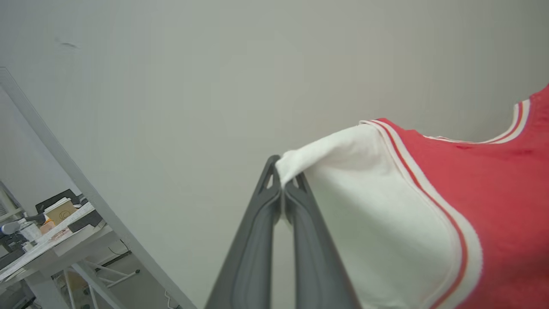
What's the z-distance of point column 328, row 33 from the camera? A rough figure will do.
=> The depth is 342 mm.
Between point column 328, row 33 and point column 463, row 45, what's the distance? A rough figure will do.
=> Somewhere around 252 mm.
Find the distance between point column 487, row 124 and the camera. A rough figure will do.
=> Depth: 368 mm.
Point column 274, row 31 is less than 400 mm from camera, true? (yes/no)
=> Yes
